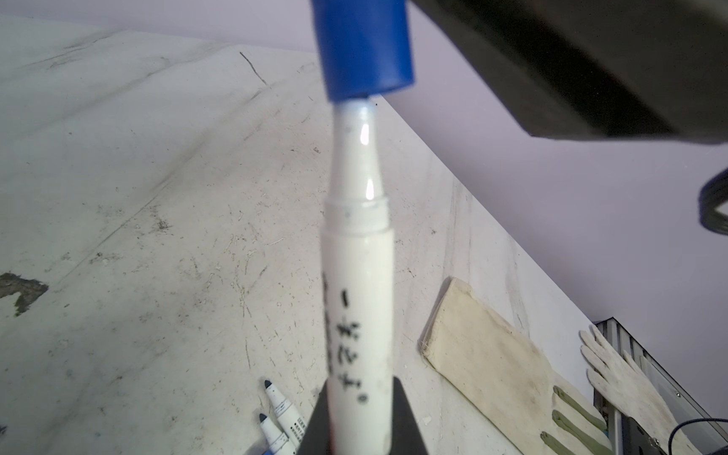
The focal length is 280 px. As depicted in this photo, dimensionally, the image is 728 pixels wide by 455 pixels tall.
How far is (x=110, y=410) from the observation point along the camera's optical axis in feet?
0.531

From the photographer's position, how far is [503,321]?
0.366m

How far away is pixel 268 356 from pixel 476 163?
539mm

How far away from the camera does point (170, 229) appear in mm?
237

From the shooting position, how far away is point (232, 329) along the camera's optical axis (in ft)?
0.711

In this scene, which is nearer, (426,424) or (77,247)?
(77,247)

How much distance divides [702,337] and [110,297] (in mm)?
817

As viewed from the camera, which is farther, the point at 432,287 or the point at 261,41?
the point at 261,41

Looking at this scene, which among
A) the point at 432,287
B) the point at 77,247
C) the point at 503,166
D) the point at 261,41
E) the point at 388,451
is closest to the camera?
the point at 388,451

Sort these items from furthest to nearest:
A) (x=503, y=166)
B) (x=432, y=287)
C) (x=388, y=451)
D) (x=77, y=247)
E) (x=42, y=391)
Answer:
(x=503, y=166) > (x=432, y=287) > (x=77, y=247) > (x=42, y=391) > (x=388, y=451)

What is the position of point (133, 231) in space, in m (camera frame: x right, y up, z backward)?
(-0.178, -0.004, -0.222)

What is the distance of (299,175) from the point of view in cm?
35.0

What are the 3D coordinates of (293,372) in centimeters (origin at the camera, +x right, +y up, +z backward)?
(-5.5, -10.7, -22.1)

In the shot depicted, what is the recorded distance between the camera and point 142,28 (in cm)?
35.6

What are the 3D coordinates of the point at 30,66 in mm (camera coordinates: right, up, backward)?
(-297, 134, -257)

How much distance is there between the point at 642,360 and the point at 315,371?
617mm

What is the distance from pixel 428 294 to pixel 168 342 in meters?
0.259

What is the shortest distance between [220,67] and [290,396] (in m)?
0.394

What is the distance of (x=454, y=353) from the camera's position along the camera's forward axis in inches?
11.89

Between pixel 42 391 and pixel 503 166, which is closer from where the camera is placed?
pixel 42 391

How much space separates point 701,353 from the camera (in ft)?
1.606

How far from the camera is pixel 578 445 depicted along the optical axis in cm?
30.5

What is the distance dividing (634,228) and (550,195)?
137mm
